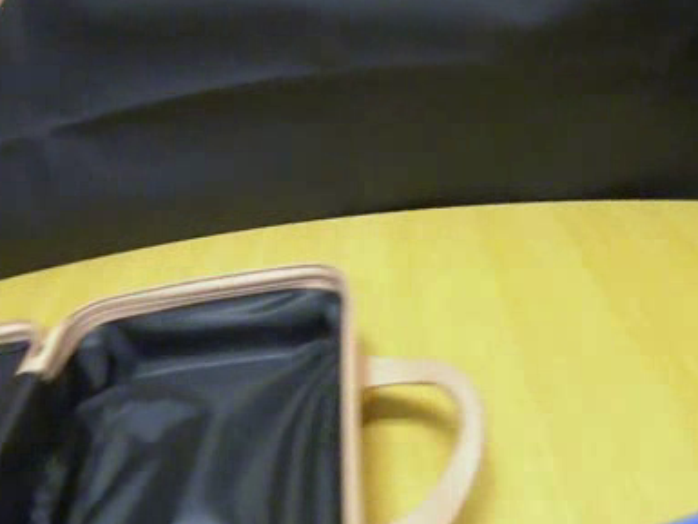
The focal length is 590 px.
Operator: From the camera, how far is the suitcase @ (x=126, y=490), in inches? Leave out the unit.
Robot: 12.5
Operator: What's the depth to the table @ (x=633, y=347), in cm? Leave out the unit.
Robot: 38.0
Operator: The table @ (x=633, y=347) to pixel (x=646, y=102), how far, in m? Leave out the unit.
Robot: 0.299
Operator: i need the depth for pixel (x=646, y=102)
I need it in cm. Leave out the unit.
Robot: 50.7
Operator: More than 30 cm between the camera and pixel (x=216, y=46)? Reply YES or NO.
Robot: YES
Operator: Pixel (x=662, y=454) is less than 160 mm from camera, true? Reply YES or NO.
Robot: NO
